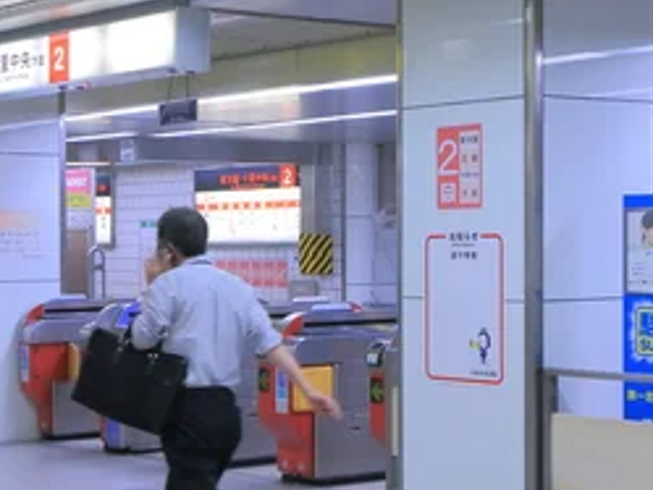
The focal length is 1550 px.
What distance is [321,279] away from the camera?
18.7m

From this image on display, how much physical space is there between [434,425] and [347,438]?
2200 millimetres

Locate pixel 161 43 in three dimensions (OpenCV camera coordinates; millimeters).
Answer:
(-840, -1028, 7889)

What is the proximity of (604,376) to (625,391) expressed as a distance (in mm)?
359

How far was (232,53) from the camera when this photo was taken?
41.1 ft

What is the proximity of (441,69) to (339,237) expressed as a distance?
10821 mm

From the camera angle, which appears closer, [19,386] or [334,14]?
[334,14]

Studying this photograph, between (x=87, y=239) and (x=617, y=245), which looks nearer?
(x=617, y=245)

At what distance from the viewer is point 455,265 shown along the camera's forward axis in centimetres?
769

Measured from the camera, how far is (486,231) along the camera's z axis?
7530mm

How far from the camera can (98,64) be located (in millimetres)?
8326

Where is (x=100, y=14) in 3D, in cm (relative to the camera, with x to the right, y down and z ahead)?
(-123, -126, 844)

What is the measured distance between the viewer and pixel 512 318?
24.3ft

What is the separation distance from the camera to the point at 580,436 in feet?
23.7

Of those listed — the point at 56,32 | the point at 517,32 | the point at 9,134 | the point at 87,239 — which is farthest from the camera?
the point at 87,239

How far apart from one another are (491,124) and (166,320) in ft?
7.65

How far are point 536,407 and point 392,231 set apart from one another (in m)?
11.0

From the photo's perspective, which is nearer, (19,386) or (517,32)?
(517,32)

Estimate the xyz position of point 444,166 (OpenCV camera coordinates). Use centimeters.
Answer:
(57, -38, 773)

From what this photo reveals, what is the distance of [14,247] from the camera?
37.4 feet

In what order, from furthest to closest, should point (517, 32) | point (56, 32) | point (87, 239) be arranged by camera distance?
point (87, 239)
point (56, 32)
point (517, 32)

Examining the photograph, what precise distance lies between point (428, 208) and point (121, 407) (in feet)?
8.28

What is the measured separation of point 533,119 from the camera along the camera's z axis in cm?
732
